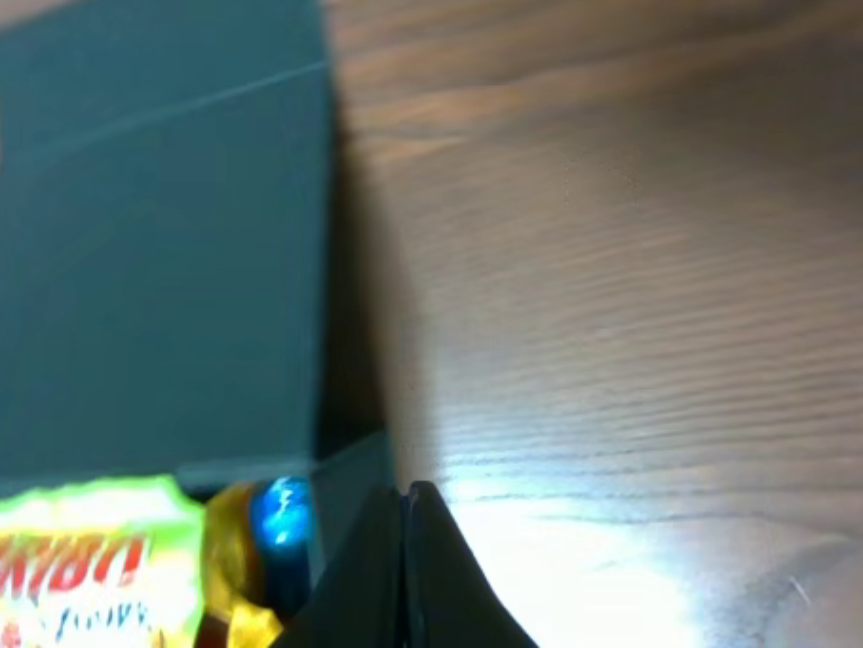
How far forward must the end effector still travel before its fingertips draw level with the gummy bag at (71, 555)? Measure in inches. Roughly is fine. Just the number.
4
How far apart sideways are the gripper tips and the box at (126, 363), and in what direction? Measure in inches. Roughly is fine. Just the number. Positive means right.
-4
Tell me the up/down offset of the gummy bag at (71, 555) relative to the end effector's line of sight in the wrist image. Measure in inches. Roughly is fine. Just the number. Count down as positive.
+5
which way to nudge the arm for the gummy bag at (71, 555), left or right
left
